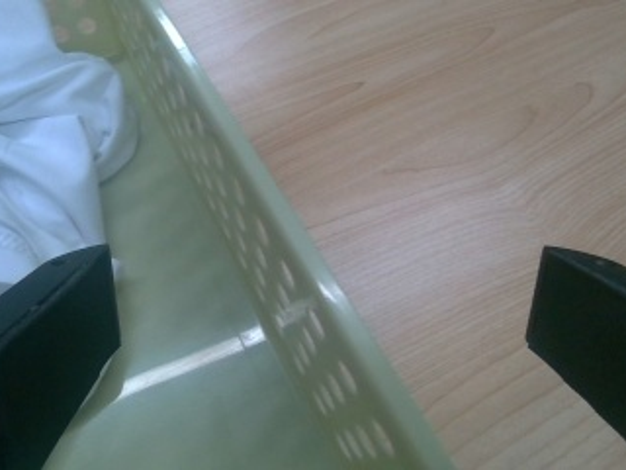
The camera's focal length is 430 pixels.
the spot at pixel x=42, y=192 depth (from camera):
16.1 cm
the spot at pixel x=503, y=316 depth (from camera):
18.7 cm
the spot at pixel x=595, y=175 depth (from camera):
22.4 cm
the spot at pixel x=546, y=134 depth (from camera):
23.5 cm
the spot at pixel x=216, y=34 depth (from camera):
25.6 cm
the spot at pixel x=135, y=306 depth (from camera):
17.3 cm
